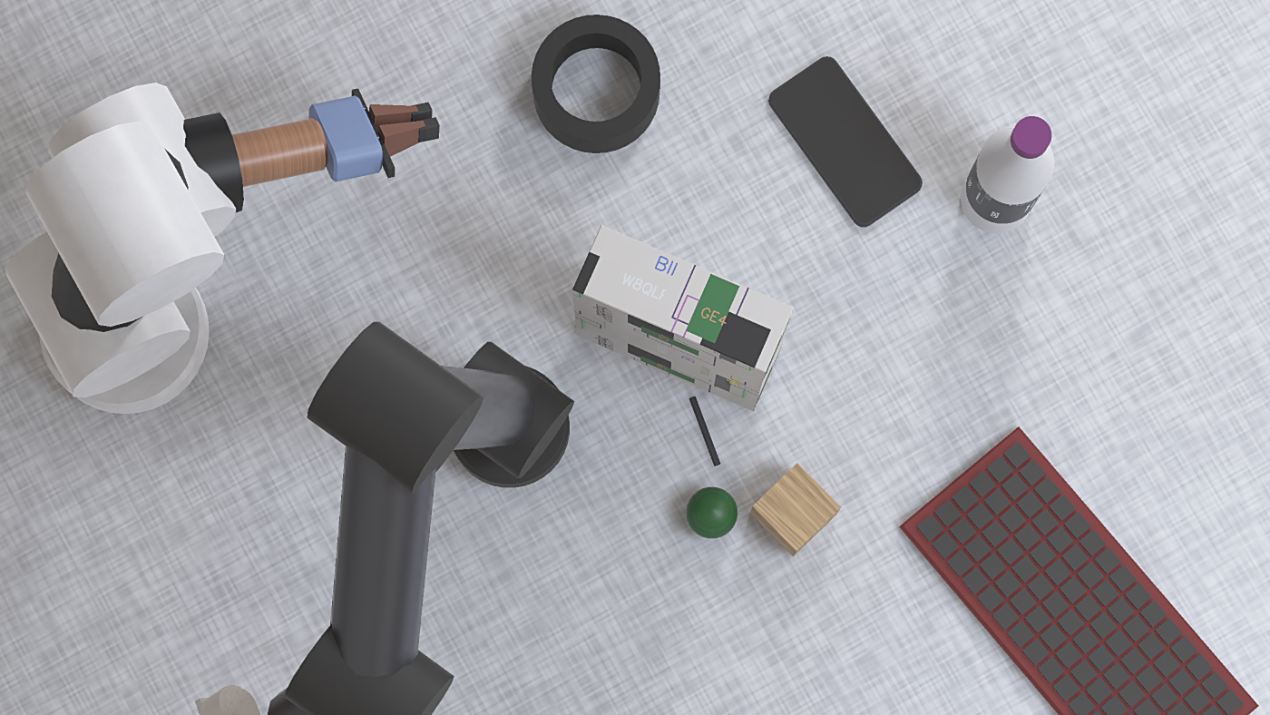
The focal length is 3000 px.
**What's the camera depth reading for the keyboard at x=1066, y=593 in feet?**
Approximately 8.1 ft.

**Say the depth of the block at x=795, y=509. Measure in feet.**
Approximately 8.0 ft.

**Guess how far pixel x=1200, y=666 is from the lens. Measure in feet.**
Approximately 8.1 ft.

**From where this photo was taken, how far away is pixel x=456, y=617 in feet?**
Approximately 8.1 ft.

**What's the z-distance of the ball at x=711, y=513 from the camera in feet?**
Approximately 8.0 ft.

**What is the direct line distance between the ball at x=711, y=513 and pixel x=707, y=390 in feet?**
Approximately 0.4 ft.

